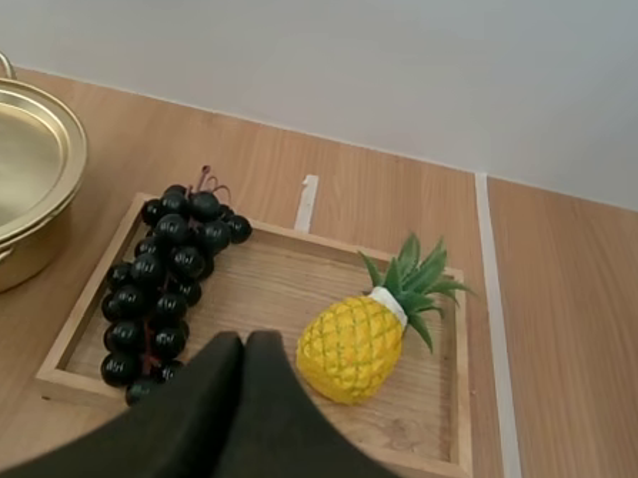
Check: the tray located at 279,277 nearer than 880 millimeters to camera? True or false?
true
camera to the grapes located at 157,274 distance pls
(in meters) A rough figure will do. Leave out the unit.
0.35
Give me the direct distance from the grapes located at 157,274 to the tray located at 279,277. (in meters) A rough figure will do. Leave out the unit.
0.10
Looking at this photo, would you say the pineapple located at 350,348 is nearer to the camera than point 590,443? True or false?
true
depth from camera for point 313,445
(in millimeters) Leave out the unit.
69
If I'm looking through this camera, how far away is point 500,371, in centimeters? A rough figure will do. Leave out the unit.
41
